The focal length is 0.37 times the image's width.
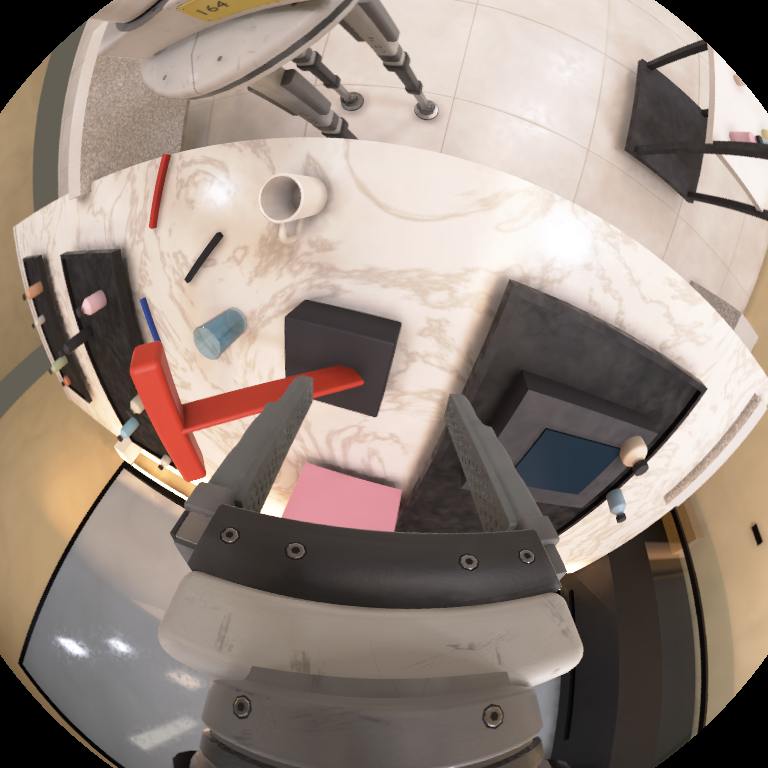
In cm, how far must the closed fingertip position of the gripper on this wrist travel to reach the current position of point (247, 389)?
27.6

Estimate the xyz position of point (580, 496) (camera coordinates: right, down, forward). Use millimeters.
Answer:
(464, 266, 520)

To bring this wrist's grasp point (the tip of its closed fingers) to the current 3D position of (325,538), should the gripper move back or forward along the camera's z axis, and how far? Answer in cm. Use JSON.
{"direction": "back", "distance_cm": 11.4}

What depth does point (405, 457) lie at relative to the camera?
682mm

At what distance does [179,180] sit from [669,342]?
1029 mm

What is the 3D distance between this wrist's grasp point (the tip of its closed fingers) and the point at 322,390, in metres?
0.245

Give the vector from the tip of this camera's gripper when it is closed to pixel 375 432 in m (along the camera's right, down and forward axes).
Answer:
(-0.017, 0.104, 0.479)

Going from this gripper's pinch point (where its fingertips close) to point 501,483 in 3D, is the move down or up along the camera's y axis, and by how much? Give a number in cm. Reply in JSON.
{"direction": "down", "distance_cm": 2.8}

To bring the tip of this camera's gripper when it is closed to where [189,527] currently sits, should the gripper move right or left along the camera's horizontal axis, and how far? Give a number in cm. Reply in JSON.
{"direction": "left", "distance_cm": 4.8}

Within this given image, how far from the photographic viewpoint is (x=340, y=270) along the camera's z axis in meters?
0.435

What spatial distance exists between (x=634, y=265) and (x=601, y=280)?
7.6 cm

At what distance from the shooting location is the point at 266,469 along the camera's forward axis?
91 mm

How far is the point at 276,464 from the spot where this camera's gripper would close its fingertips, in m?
0.079

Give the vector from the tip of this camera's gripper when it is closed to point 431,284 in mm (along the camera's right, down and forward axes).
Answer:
(77, -165, 254)

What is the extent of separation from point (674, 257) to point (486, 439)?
170.9cm

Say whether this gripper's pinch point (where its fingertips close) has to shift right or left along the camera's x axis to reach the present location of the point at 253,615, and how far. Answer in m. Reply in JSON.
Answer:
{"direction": "left", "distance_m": 0.020}

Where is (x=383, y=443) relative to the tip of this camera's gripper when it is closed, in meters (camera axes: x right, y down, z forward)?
(0.001, 0.133, 0.497)

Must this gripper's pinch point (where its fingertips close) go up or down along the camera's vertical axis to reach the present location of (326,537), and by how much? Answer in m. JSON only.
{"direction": "down", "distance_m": 0.025}

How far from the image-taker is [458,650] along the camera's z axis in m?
0.032

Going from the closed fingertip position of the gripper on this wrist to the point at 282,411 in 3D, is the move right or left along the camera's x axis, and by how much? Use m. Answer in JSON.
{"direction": "left", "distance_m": 0.043}
